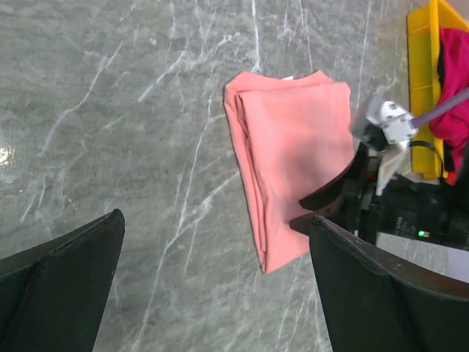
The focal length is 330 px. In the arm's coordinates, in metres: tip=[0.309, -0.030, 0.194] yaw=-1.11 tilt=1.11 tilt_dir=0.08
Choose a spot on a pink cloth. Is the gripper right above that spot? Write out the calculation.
Pink cloth: at (289, 126)
Going straight down, the gripper lands at: (102, 217)
Error right in the picture: about 0.234 m
Error up in the picture: about 0.124 m
Picture right, in the arm's axes = (cos(yaw), sin(yaw)) = (cos(-1.11), sin(-1.11)) = (0.445, -0.896)
Picture up, in the arm's axes = (-sin(yaw), cos(yaw)) = (0.896, 0.445)
Move = error right * picture right + error up * picture up = 0.234 * (0.445, -0.896) + 0.124 * (0.896, 0.445) = (0.215, -0.154) m
New position = tip + move = (0.309, -0.030) + (0.215, -0.154) = (0.524, -0.184) m
Length of the move = sqrt(0.215^2 + (-0.154)^2) = 0.264 m
Lined up (within 0.02 m)? 0.264 >= 0.02, so no
